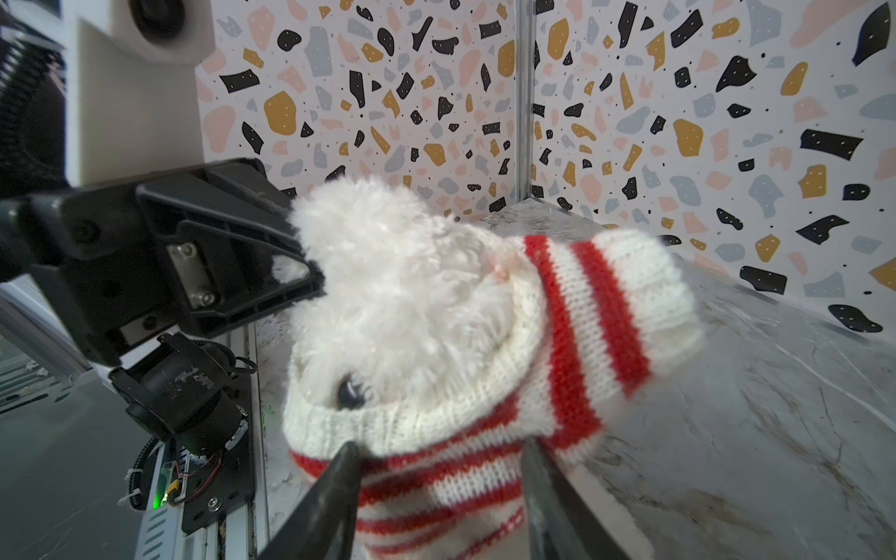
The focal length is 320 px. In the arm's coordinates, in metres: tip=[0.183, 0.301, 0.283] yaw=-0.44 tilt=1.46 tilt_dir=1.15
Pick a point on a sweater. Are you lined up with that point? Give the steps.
Sweater: at (572, 339)
Spot straight below the gripper: (437, 456)
Offset right in the image ~ 0.038 m
Offset up in the image ~ 0.007 m
Image right, in the arm's axes = (cos(yaw), sin(yaw)) = (cos(-0.44), sin(-0.44)) = (0.905, -0.426)
Image up, in the arm's axes = (-sin(yaw), cos(yaw)) = (0.426, 0.905)
Move = offset right * image right + offset up * image up = 0.038 * (0.905, -0.426) + 0.007 * (0.426, 0.905) = (0.037, -0.010) m
Goal = tip + move = (0.183, 0.301) + (0.037, -0.010) = (0.220, 0.291) m
Distance to move = sqrt(0.037**2 + (-0.010)**2) = 0.038 m
Lined up (within 0.02 m)? 0.038 >= 0.02, so no
